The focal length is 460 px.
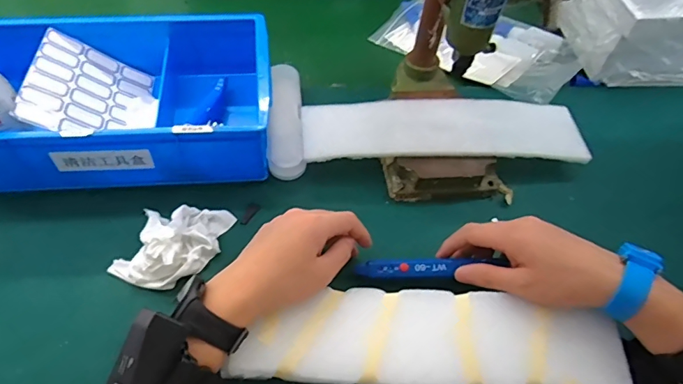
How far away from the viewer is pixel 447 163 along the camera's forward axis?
0.516 m

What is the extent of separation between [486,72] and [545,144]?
0.150 m

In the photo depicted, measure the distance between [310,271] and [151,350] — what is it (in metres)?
0.145

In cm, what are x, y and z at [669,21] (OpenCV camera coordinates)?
(38.2, -19.8, 58.1)

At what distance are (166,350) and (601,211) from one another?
48.7 centimetres

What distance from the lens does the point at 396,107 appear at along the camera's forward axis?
0.548 meters

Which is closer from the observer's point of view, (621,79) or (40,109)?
(40,109)

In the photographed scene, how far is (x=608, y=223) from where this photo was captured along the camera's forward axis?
0.539 m

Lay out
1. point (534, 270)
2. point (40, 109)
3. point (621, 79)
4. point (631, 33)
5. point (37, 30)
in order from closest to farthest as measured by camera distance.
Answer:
point (534, 270), point (40, 109), point (37, 30), point (631, 33), point (621, 79)

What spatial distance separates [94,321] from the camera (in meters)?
0.417

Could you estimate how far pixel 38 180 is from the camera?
0.473 metres

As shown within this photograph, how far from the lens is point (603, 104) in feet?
2.026

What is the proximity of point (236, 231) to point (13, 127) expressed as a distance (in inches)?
9.70

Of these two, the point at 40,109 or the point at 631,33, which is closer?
the point at 40,109

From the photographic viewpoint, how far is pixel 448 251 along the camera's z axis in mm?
448

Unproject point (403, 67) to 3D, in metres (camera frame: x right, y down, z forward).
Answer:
(0.076, -0.153, 0.593)

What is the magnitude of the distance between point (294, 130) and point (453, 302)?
268mm

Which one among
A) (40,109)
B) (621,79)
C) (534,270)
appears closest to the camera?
(534,270)

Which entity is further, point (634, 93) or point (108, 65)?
point (634, 93)

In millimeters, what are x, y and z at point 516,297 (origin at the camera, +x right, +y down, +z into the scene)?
(151, 92, 405)

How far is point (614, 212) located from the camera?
0.543m

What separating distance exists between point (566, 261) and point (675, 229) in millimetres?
229

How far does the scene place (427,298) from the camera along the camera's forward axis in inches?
15.97
